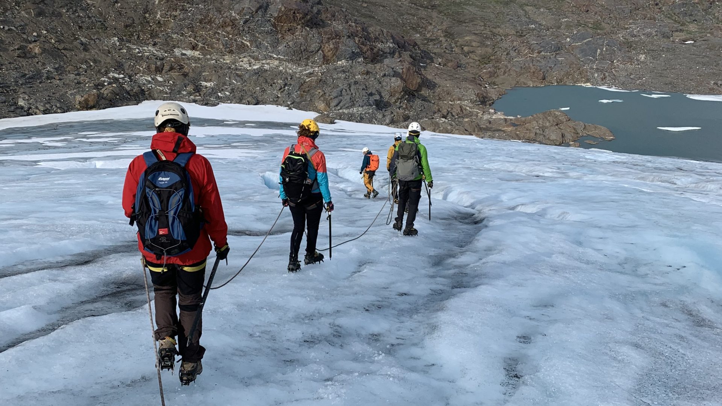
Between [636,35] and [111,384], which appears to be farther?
[636,35]

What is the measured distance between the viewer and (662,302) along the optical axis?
18.7 ft

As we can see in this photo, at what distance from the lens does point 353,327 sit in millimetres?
4844

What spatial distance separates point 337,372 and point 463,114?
47.3 meters

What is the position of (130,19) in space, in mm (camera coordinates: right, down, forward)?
(-24166, -19203, 47281)

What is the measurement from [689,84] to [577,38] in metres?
15.3

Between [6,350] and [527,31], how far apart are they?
255ft

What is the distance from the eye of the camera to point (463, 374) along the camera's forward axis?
4055 mm

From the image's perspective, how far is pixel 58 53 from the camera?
133 ft

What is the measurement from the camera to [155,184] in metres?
3.00

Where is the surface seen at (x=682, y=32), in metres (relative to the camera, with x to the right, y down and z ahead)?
(47.52, -25.22, 66.75)

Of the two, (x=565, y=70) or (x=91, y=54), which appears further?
(x=565, y=70)

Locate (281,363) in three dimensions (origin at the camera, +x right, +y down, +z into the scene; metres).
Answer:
(-0.72, 1.44, 4.06)

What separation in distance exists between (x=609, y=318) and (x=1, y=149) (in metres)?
22.6

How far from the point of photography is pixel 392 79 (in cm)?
4566

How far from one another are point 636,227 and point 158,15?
53159 millimetres

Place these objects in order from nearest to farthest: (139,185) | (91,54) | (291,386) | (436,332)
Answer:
(139,185), (291,386), (436,332), (91,54)

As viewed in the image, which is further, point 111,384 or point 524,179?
point 524,179

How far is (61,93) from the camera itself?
1452 inches

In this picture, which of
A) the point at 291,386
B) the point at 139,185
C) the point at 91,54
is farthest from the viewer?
the point at 91,54

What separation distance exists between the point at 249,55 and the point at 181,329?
48263mm

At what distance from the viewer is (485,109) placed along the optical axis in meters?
49.3

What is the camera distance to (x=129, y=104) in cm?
3944
